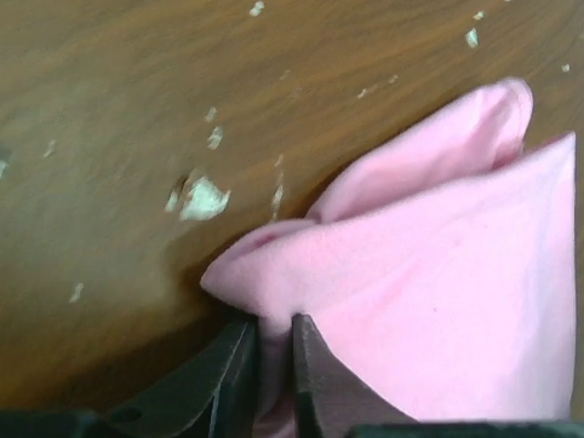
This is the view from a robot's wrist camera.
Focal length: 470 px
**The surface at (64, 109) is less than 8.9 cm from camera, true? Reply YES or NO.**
NO

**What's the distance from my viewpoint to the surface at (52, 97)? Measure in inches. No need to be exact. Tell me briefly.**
Measured from the camera, the surface at (52, 97) is 5 in away.

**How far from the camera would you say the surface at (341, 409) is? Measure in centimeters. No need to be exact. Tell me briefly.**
The surface at (341, 409) has a depth from the camera of 7 cm.

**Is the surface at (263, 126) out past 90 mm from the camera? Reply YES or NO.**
YES

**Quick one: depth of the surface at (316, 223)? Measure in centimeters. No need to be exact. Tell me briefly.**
The camera is separated from the surface at (316, 223) by 16 cm.

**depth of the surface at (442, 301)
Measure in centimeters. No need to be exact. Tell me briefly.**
The camera is separated from the surface at (442, 301) by 20 cm.

